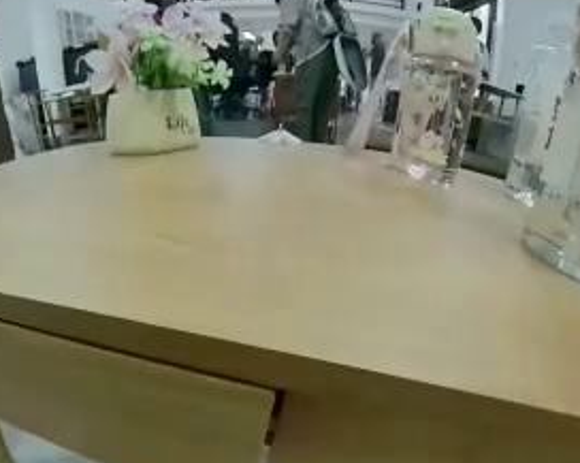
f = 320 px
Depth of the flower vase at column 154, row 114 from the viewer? roughly 37.1cm
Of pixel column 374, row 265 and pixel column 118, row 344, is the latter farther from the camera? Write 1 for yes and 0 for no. 0
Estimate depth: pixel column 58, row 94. roughly 289.5cm
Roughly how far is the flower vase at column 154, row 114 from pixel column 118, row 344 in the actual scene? roughly 34.6cm
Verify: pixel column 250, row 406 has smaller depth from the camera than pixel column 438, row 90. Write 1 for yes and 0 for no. 1
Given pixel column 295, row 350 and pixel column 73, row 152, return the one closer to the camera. pixel column 295, row 350
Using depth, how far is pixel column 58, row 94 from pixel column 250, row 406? roughly 396.7cm
